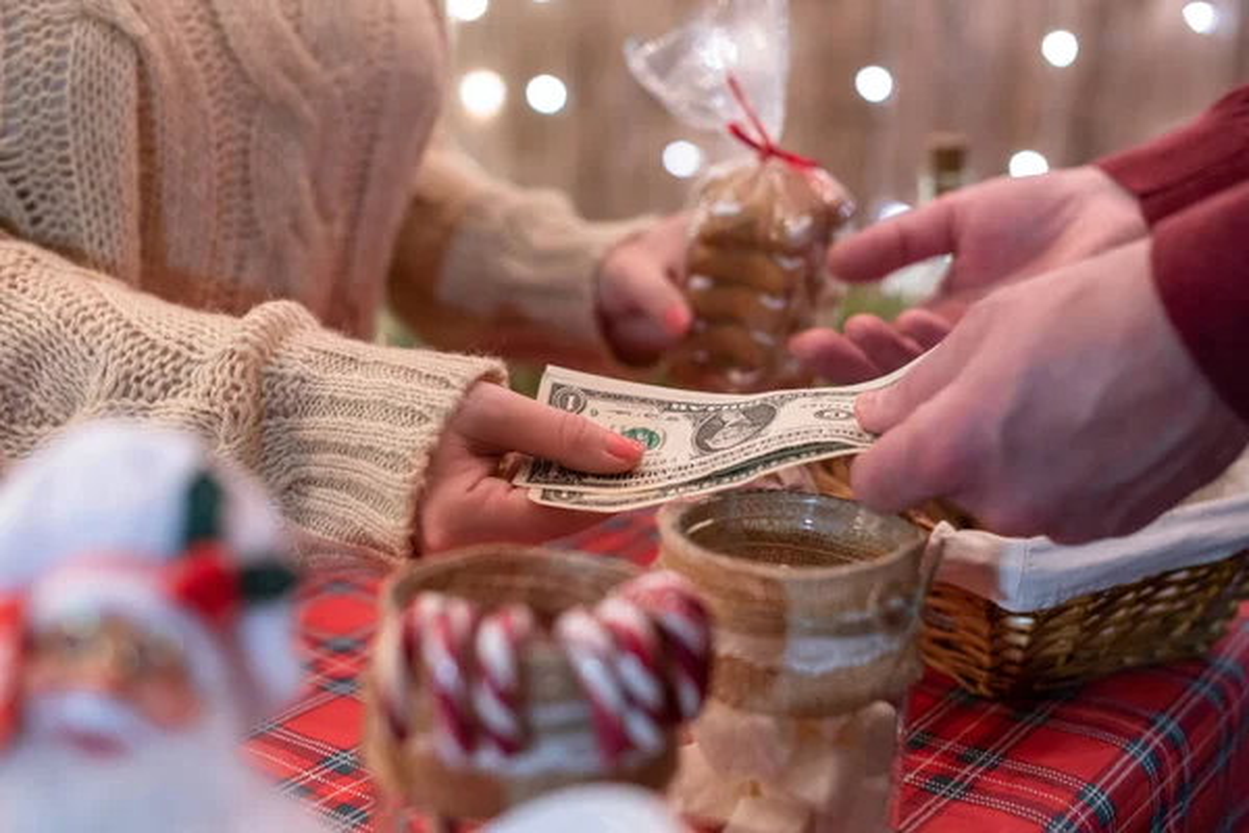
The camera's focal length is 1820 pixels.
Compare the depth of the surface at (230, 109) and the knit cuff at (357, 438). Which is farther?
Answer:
the surface at (230, 109)
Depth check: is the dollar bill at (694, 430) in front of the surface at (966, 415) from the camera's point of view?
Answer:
nope
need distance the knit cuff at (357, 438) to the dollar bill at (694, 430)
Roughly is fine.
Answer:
roughly 0.13m
